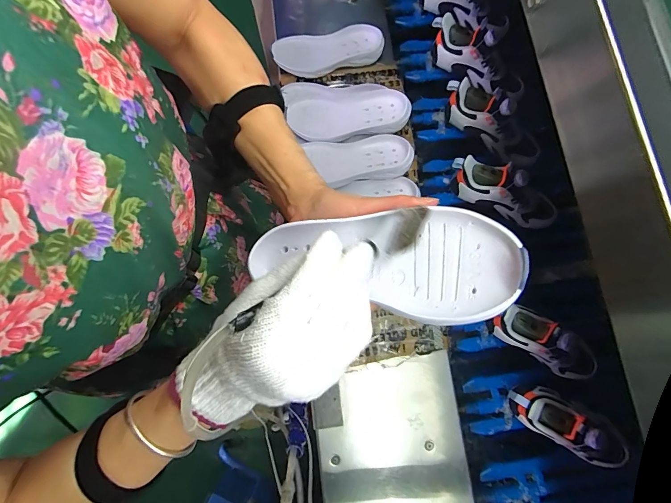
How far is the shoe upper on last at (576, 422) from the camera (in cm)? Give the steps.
Opposite edges: (508, 394), (629, 456)
Actual size ≈ 22.3 cm
Size in pixels = sqrt((629 - 508)^2 + (456 - 394)^2) = 136 px
Focal length ≈ 340 px
Depth = focal length * actual size / size in pixels = 340 * 22.3 / 136 = 55.8 cm
